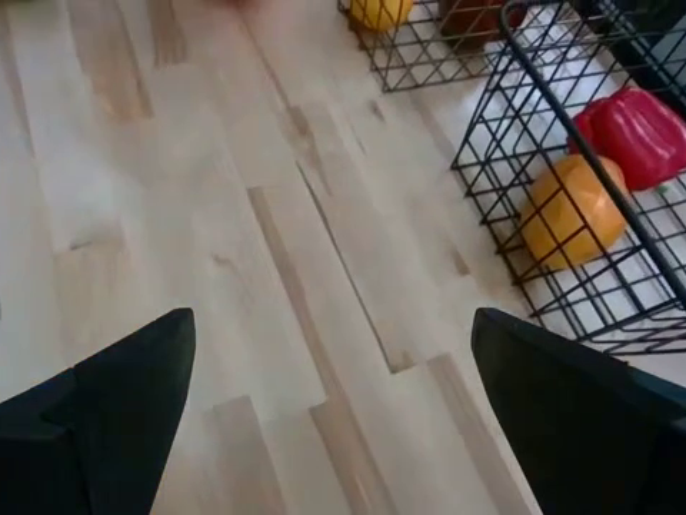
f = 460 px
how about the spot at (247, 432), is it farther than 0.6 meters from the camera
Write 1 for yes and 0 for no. 0
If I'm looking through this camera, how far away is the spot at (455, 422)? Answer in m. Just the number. 0.292
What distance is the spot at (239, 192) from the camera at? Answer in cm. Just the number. 32.7
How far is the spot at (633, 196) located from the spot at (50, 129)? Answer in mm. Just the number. 461
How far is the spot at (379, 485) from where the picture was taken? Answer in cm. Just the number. 26.6
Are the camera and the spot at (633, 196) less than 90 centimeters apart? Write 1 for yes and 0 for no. 1
